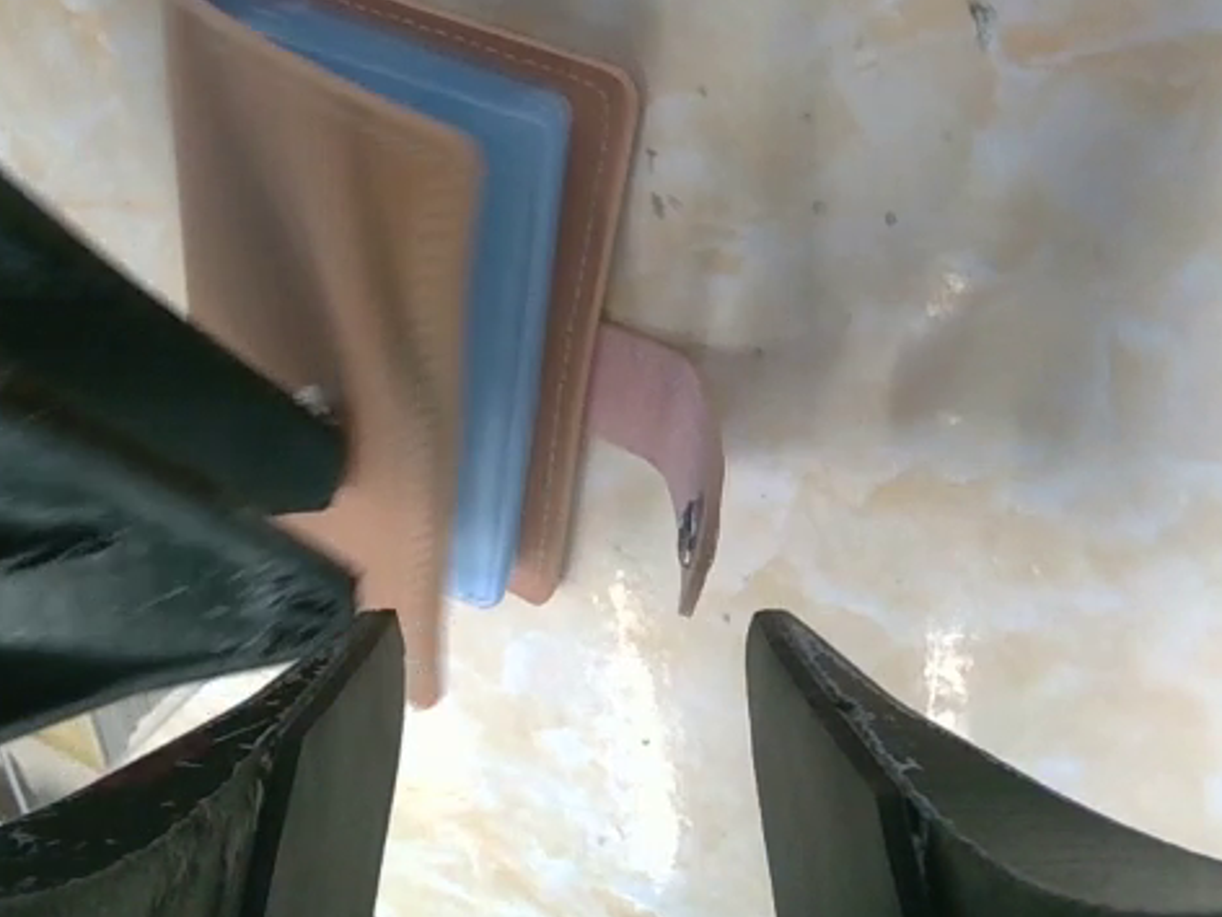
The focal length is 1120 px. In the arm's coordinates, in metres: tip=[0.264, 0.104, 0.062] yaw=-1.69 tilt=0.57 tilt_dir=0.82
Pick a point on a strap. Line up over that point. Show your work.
Strap: pixel (653, 415)
Where the gripper would land: (718, 458)
Gap right in the image ≈ -0.012 m
Gap up in the image ≈ 0.006 m
Image right, in the arm's axes = (cos(yaw), sin(yaw)) = (cos(-1.69), sin(-1.69)) = (-0.119, -0.993)
Image up, in the arm's axes = (-sin(yaw), cos(yaw)) = (0.993, -0.119)
Move = gap right × image right + gap up × image up = -0.012 × (-0.119, -0.993) + 0.006 × (0.993, -0.119) = (0.007, 0.011) m
New position = tip + move = (0.264, 0.104) + (0.007, 0.011) = (0.271, 0.115) m
Length of the move = √(0.007² + 0.011²) = 0.013 m
Lined up before moving (within 0.02 m)? 0.013 < 0.02, so yes
